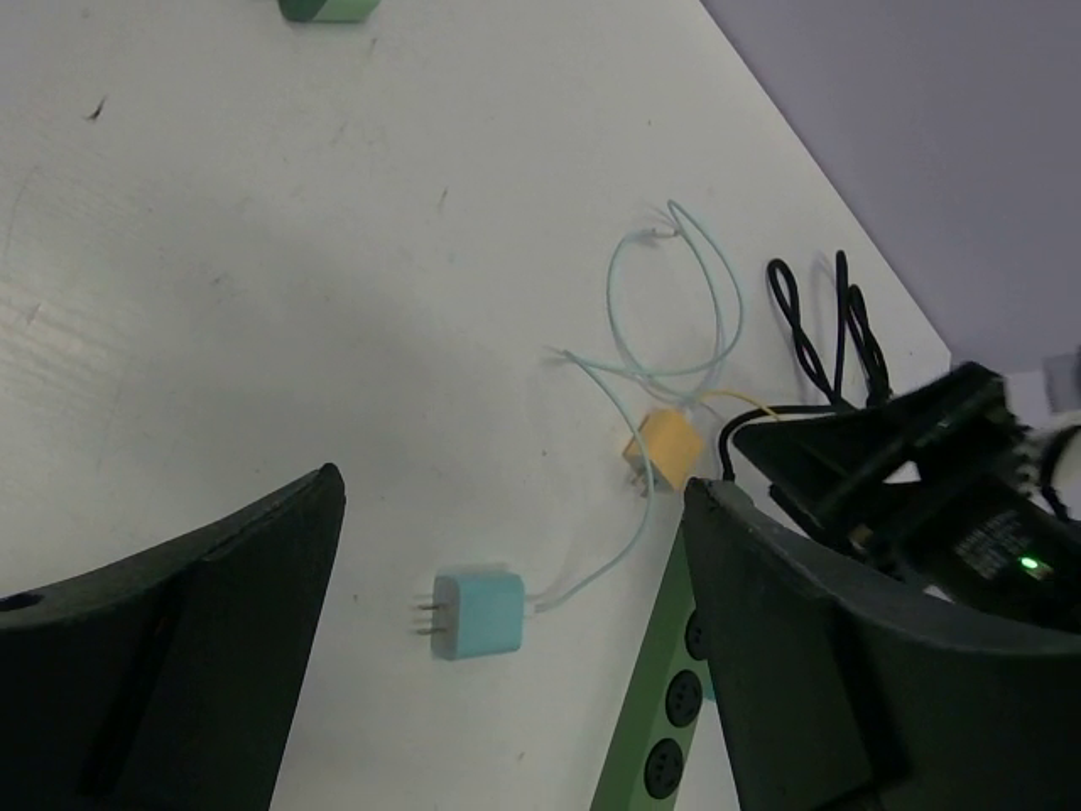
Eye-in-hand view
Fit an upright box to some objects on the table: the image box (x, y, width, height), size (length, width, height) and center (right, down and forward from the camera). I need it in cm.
- light blue charger: [431, 569, 94, 92]; [4.4, 4.0, 2.8]; [-3.5, 11.0, 35.5] cm

